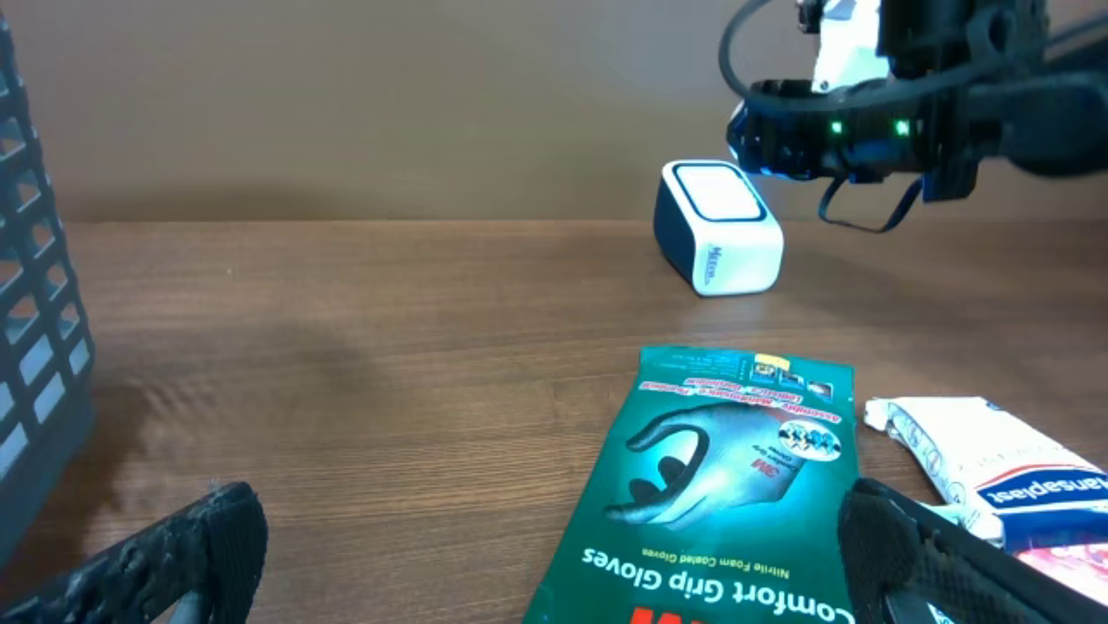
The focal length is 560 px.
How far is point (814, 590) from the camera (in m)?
0.23
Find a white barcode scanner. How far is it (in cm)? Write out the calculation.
Pixel: (717, 231)
Endpoints: (655, 227), (779, 227)
Span in the image = 779 − 655 = 124 px
Real span ≈ 11.3 cm
Distance from the camera = focal length × real span / span in the image = 560 × 11.3 / 124 = 51.0 cm
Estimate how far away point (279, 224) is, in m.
0.56
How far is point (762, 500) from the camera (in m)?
0.27
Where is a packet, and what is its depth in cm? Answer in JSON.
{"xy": [702, 538], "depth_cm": 25.8}
